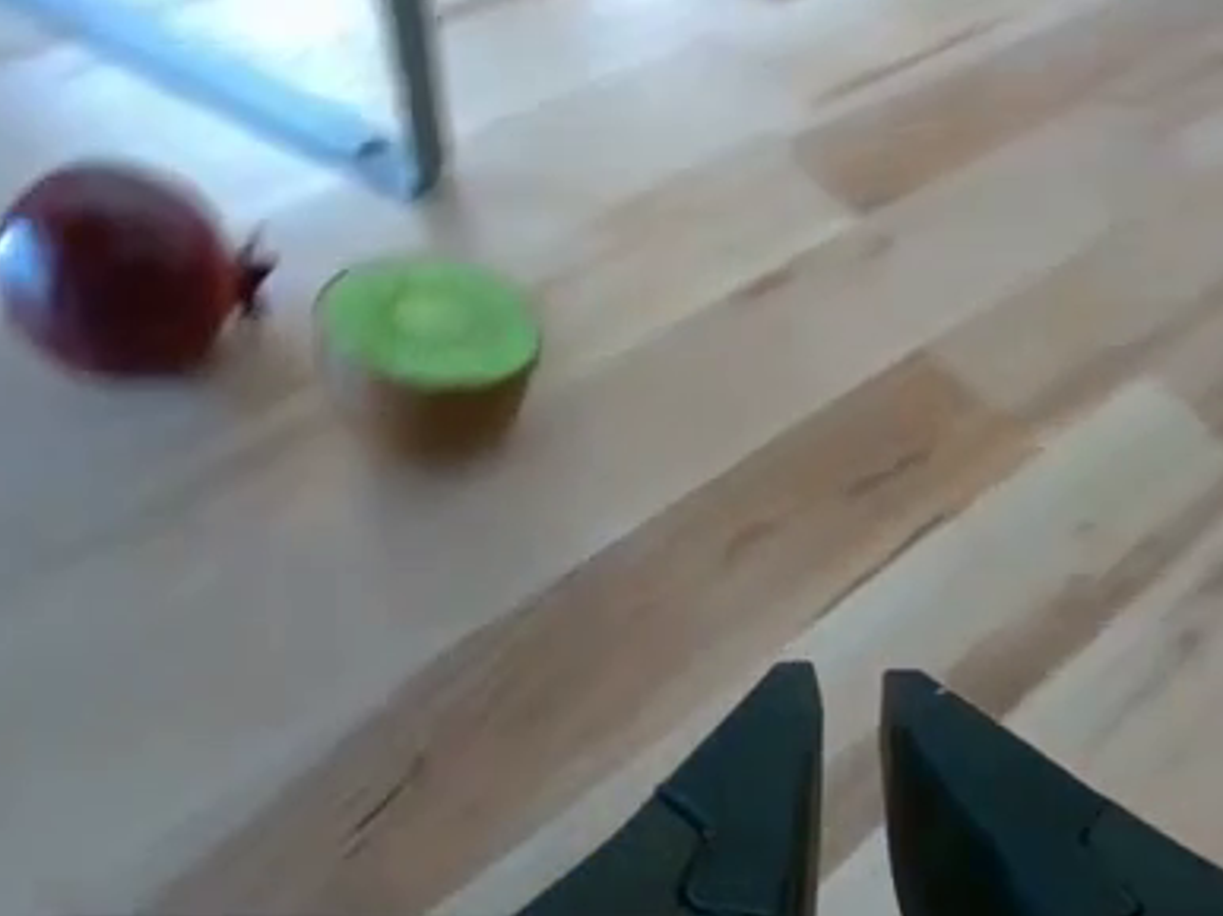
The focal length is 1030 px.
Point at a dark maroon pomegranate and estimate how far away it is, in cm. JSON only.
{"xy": [125, 280], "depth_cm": 21.5}
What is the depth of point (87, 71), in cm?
28.6
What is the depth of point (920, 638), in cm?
24.1
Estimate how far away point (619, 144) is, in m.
0.304
